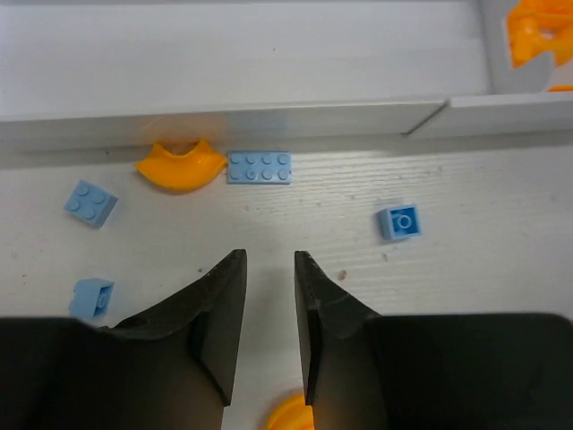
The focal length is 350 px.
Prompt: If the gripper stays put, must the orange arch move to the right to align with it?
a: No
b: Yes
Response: b

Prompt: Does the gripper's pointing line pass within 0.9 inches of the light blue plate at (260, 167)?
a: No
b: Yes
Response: b

